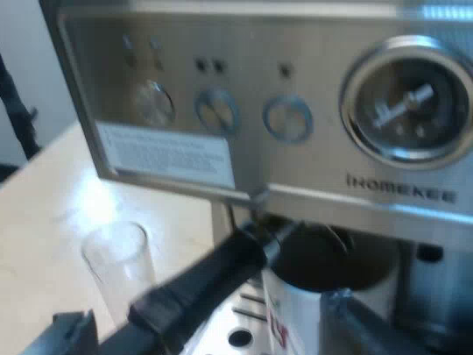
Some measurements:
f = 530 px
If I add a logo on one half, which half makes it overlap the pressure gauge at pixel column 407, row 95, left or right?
Right
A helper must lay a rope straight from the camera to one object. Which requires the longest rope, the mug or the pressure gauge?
The mug
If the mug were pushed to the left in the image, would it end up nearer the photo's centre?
Yes
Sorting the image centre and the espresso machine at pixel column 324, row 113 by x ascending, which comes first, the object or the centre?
The centre
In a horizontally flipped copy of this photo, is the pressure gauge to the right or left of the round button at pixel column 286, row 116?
Left
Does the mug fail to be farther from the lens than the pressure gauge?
No
